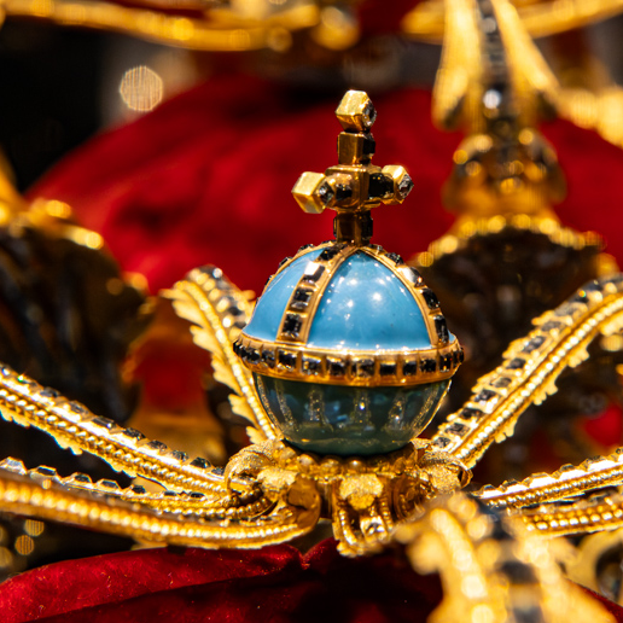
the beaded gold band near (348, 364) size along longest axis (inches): 1.3
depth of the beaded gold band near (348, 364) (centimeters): 24.4
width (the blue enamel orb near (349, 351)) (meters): 0.034
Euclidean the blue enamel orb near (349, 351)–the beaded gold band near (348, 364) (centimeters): 0.2
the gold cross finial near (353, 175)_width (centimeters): 1.8
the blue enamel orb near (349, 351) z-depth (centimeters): 24.5
